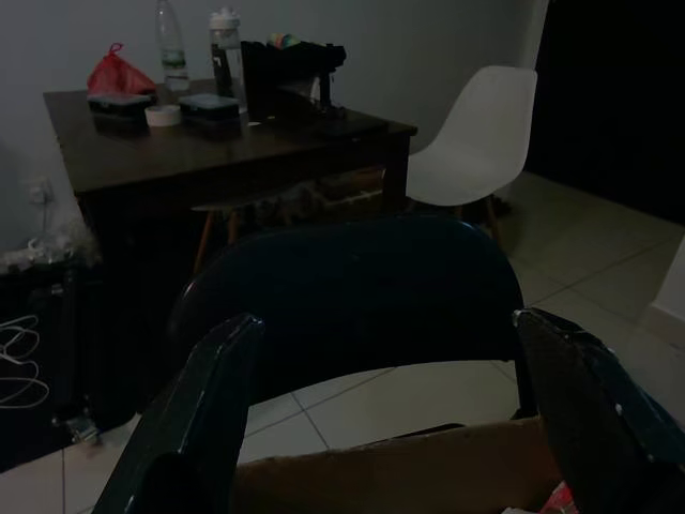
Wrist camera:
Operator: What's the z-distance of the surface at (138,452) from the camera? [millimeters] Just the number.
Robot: 65
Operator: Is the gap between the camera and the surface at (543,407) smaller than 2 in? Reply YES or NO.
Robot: NO
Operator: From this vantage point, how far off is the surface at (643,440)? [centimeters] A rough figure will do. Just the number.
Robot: 7
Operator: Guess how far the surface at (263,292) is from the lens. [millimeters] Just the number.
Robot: 462
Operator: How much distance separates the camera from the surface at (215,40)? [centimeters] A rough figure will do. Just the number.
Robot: 102
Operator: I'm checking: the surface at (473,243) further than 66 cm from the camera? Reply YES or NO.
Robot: NO
